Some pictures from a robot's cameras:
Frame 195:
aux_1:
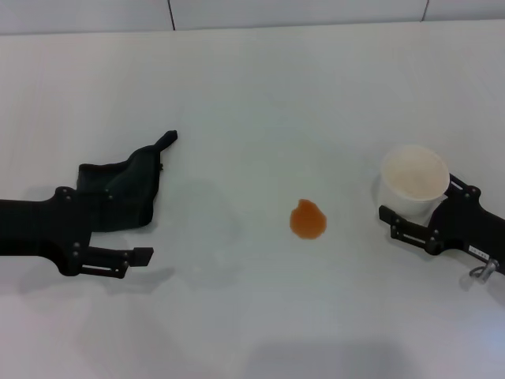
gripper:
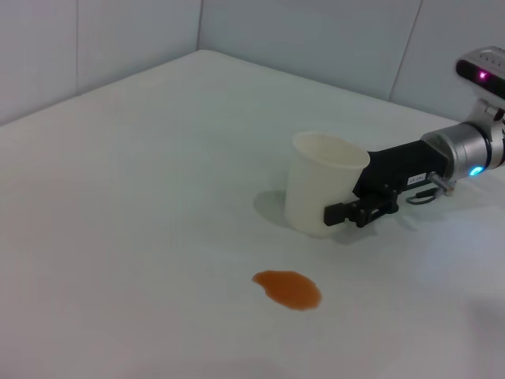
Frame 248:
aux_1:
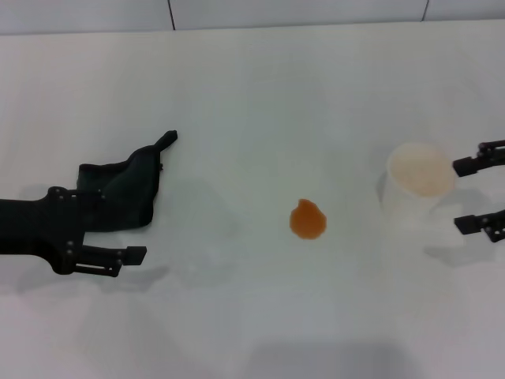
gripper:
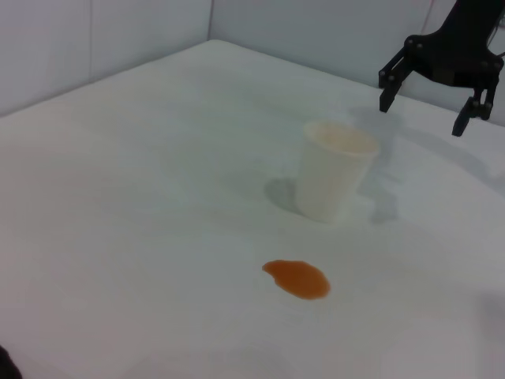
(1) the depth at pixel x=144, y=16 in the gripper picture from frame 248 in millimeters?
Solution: I'd estimate 705 millimeters.
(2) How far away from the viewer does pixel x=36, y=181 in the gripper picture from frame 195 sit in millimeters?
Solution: 439 millimeters, roughly.
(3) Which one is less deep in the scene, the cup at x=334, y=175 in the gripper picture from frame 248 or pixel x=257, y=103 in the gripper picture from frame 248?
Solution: Going with the cup at x=334, y=175 in the gripper picture from frame 248.
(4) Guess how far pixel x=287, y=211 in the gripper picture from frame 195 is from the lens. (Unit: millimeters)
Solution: That's 469 millimeters.
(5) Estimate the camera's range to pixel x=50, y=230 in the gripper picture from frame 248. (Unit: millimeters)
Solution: It's 372 millimeters away.
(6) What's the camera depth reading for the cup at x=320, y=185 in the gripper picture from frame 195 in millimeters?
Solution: About 426 millimeters from the camera.
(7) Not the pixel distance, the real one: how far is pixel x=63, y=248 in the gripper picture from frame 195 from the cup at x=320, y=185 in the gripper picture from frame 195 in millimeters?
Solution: That's roughly 217 millimeters.
